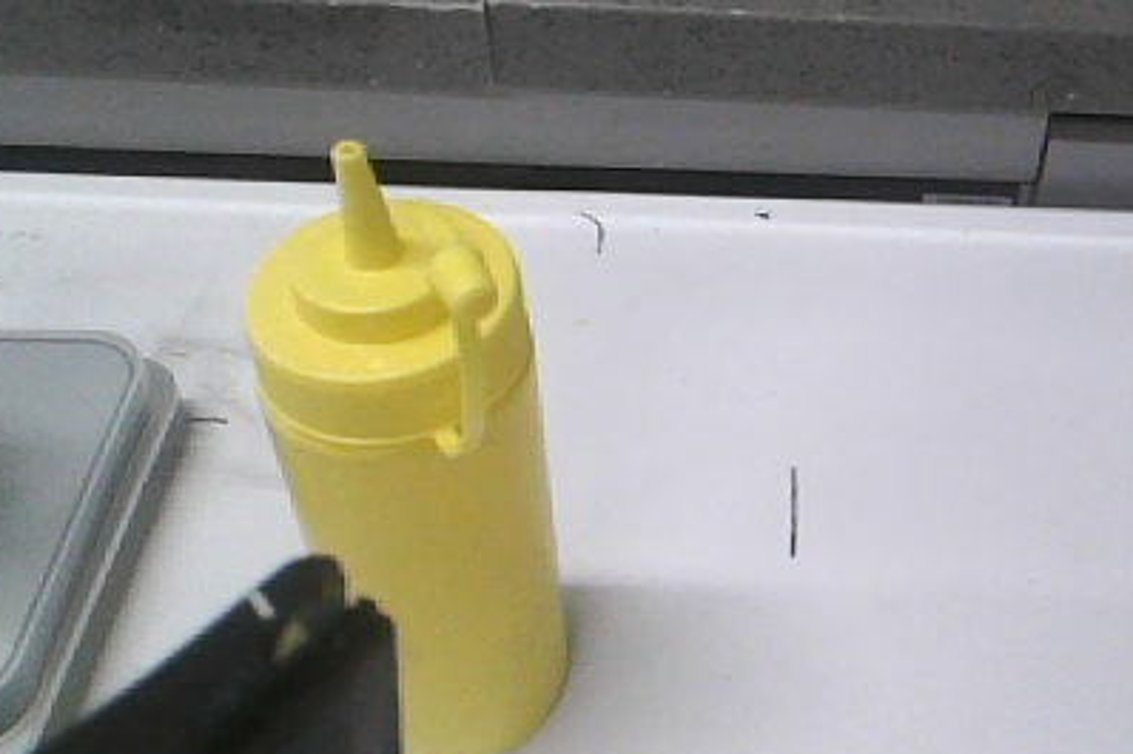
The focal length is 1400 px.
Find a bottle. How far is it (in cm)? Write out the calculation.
Pixel: (394, 354)
Endpoints: (285, 477), (540, 429)
Apparent size = √((540 - 285)² + (477 - 429)²) = 259 px
Actual size ≈ 5.8 cm
Depth = focal length · actual size / apparent size = 1400 · 5.8 / 259 = 31.4 cm
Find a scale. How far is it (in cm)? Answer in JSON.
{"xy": [46, 431], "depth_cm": 43.4}
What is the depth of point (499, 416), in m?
0.315
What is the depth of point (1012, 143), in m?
0.577
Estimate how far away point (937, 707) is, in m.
0.418
